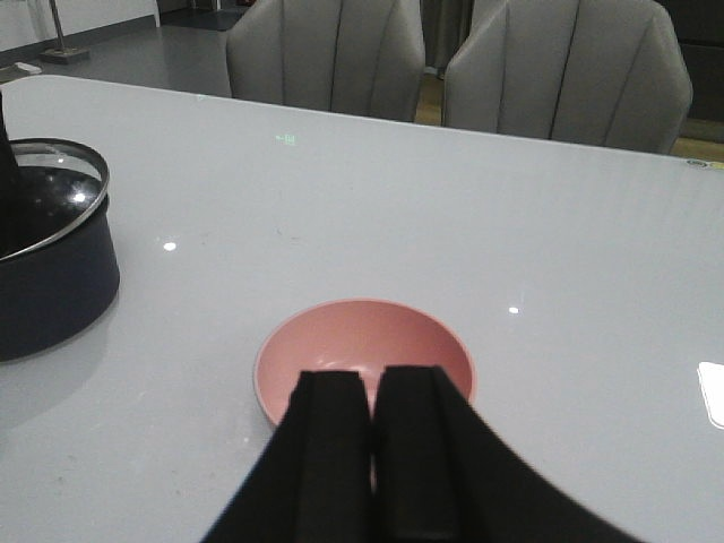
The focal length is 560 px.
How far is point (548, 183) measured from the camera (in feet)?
2.358

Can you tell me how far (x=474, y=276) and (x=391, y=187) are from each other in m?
0.206

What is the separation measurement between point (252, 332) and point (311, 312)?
0.086m

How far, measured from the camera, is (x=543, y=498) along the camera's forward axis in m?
0.075

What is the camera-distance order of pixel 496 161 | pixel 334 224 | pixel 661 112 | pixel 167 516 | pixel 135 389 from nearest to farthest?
pixel 167 516 < pixel 135 389 < pixel 334 224 < pixel 496 161 < pixel 661 112

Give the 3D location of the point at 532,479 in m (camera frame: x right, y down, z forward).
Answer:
(0.025, 0.031, 0.080)

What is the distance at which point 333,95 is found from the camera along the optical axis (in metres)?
1.406

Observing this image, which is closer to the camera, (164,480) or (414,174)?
(164,480)

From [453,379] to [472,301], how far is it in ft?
0.502

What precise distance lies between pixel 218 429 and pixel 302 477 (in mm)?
312

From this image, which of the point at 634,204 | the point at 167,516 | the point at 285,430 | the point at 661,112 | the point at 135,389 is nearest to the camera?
the point at 285,430

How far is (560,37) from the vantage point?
1.202 metres

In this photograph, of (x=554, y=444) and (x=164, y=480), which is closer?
(x=164, y=480)

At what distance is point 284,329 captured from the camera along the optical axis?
15.00 inches

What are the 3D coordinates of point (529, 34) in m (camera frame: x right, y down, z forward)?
(0.367, -0.479, 1.201)

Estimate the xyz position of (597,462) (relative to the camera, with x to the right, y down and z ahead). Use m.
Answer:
(0.154, 0.131, 0.361)

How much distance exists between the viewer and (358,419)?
9.8 cm

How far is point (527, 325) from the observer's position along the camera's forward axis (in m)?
0.476

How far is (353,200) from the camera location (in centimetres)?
66.0

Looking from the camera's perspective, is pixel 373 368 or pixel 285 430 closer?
pixel 285 430

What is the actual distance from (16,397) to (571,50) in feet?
3.938

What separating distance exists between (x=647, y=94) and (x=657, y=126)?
0.224 feet

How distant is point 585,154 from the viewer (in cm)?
80.3
